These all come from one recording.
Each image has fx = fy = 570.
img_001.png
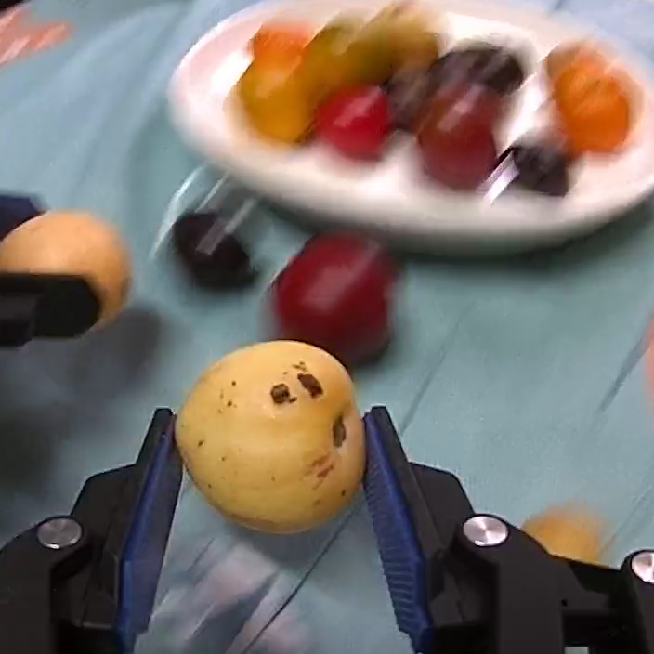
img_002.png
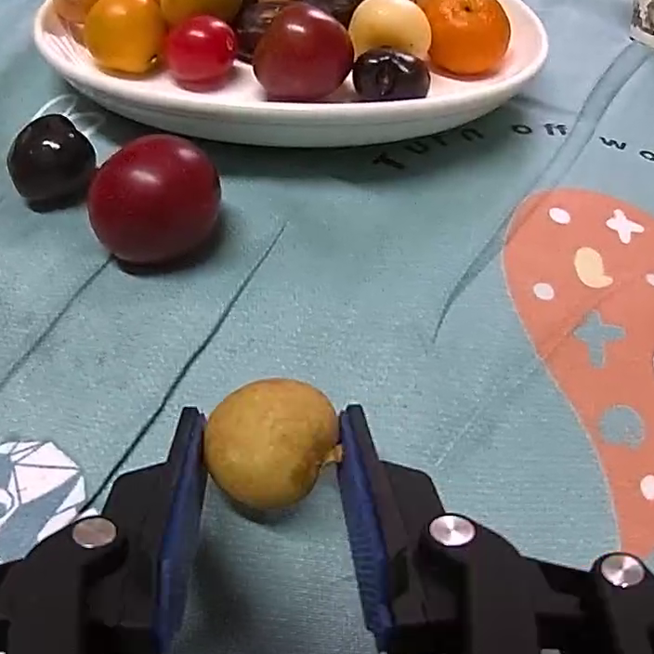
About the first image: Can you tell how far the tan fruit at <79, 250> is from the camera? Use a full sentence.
The tan fruit at <79, 250> has a depth from the camera of 15cm.
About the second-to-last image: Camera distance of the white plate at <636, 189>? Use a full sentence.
From the look of it, the white plate at <636, 189> is 18cm from the camera.
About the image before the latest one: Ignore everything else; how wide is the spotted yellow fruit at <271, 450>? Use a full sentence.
To grasp the spotted yellow fruit at <271, 450>, the gripper must open about 4cm.
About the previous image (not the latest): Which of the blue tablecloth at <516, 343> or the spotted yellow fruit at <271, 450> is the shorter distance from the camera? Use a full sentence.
Comparing how far the blue tablecloth at <516, 343> and the spotted yellow fruit at <271, 450> are from the camera, the nearer is the spotted yellow fruit.
